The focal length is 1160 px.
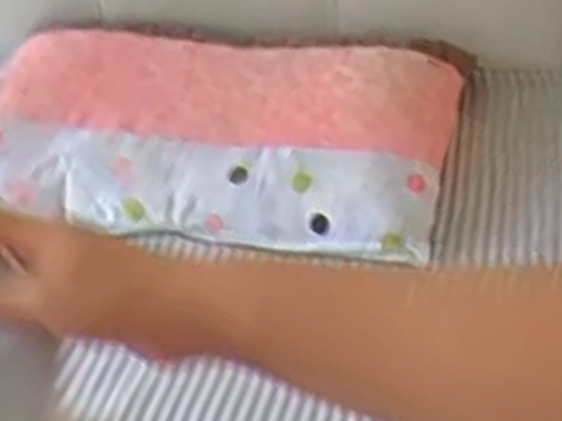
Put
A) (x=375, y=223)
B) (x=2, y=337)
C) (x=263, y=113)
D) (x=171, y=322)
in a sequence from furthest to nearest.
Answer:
1. (x=263, y=113)
2. (x=375, y=223)
3. (x=2, y=337)
4. (x=171, y=322)

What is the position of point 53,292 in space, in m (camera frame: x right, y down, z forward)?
(-0.097, 0.035, 0.505)

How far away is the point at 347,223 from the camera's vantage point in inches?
60.03

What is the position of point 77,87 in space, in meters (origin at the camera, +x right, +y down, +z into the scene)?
(-0.279, -0.170, 1.624)

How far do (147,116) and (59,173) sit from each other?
0.15m

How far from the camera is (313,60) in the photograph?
1682mm

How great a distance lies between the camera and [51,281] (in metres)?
0.51

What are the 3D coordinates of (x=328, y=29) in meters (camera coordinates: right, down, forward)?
(0.081, -0.306, 1.966)

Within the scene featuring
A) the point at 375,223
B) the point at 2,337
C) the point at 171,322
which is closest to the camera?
the point at 171,322

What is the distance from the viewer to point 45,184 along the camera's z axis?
159.4cm

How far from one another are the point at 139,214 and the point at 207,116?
17.7cm

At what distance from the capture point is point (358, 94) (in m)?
1.64

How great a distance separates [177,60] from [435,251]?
1.580 ft

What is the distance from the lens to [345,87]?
5.432 ft

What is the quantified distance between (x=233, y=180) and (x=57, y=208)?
0.25 meters

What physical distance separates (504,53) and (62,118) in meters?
0.70

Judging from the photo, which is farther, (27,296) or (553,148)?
(553,148)

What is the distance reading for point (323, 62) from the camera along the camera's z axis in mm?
1681

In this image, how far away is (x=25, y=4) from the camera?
6.017ft

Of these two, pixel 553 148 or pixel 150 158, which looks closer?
pixel 150 158

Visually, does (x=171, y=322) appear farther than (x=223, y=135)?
No

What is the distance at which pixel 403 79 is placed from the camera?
1.64 meters

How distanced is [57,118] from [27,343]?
113.2 centimetres
